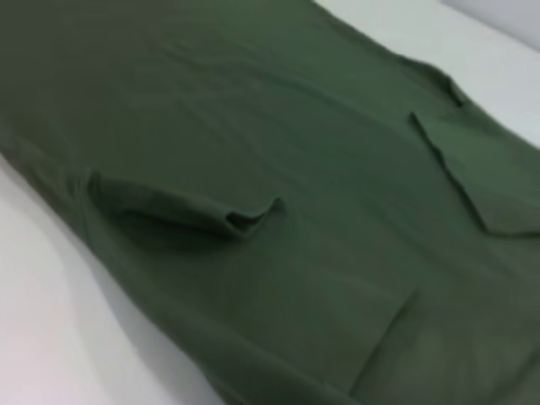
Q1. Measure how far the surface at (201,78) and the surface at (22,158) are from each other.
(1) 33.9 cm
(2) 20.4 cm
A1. 2

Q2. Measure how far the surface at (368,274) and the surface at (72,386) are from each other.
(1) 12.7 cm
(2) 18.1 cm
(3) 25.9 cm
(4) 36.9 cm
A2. 2

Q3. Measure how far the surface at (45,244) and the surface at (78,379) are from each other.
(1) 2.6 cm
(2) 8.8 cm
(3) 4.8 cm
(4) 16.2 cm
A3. 2

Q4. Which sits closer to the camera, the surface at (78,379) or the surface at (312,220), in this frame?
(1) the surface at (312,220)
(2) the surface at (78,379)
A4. 2

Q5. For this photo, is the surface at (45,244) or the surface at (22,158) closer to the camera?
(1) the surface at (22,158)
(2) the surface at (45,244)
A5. 2

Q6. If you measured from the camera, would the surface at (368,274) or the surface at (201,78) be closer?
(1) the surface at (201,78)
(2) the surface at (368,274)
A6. 2

